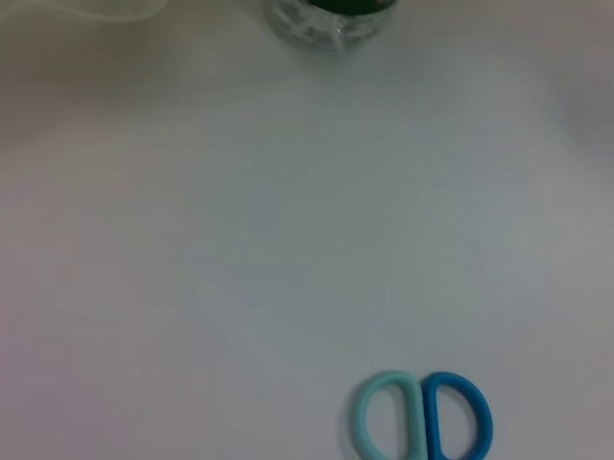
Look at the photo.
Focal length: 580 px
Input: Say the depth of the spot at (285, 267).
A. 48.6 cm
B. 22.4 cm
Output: B. 22.4 cm
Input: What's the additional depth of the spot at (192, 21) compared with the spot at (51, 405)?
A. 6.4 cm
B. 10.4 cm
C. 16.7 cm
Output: A. 6.4 cm
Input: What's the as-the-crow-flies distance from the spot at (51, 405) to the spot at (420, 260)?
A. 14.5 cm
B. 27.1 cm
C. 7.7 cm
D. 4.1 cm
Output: A. 14.5 cm
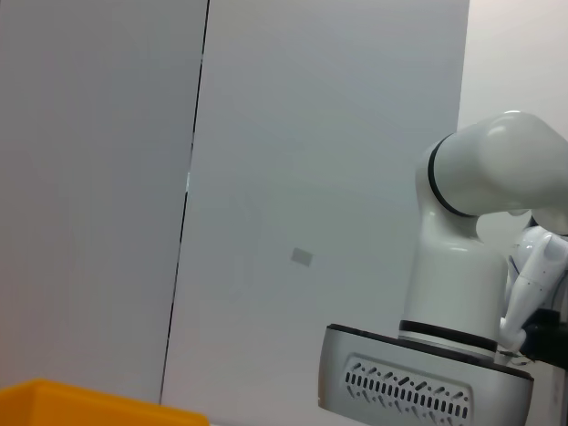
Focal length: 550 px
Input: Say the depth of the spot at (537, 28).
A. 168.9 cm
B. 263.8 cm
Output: B. 263.8 cm
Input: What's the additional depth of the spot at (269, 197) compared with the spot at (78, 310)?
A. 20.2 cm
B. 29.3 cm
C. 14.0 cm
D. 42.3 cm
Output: A. 20.2 cm
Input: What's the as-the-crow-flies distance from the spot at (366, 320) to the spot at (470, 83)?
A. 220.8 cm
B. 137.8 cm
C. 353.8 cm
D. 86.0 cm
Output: A. 220.8 cm
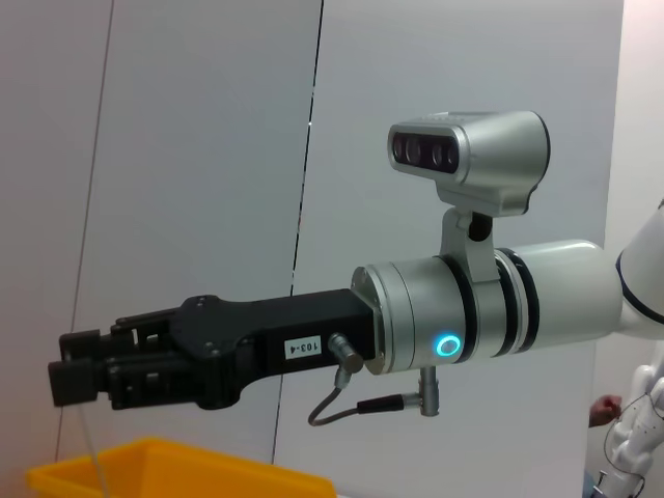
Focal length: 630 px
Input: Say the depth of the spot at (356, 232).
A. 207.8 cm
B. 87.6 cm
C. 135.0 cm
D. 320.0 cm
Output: B. 87.6 cm
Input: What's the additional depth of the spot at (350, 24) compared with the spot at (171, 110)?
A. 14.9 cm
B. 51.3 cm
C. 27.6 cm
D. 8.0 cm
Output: C. 27.6 cm
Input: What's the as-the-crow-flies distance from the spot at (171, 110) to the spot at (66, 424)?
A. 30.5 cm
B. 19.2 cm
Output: A. 30.5 cm
